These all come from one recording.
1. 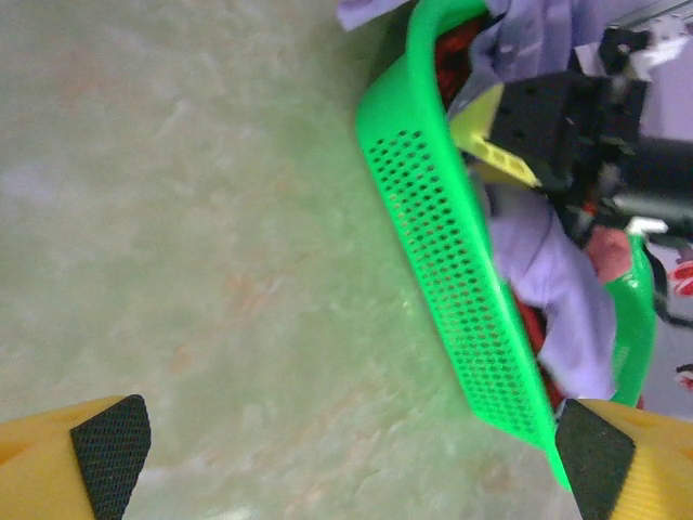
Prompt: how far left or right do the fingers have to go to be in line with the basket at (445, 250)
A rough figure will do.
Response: Right 6 centimetres

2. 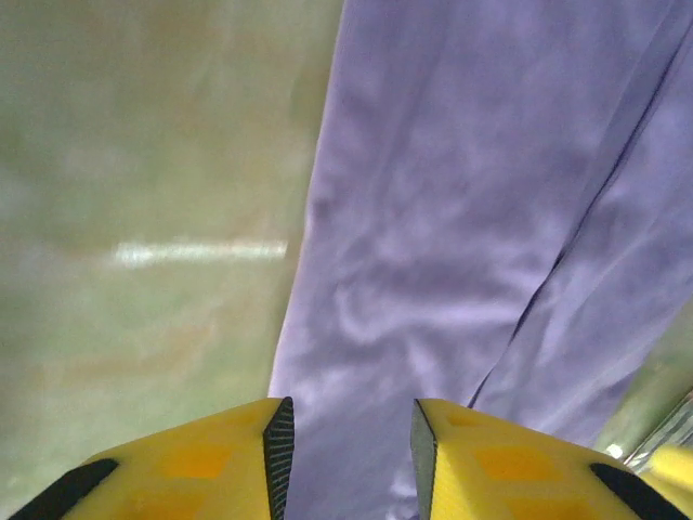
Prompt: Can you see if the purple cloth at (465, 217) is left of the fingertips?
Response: No

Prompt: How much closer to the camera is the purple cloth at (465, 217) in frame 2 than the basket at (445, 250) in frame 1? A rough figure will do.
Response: 11 centimetres

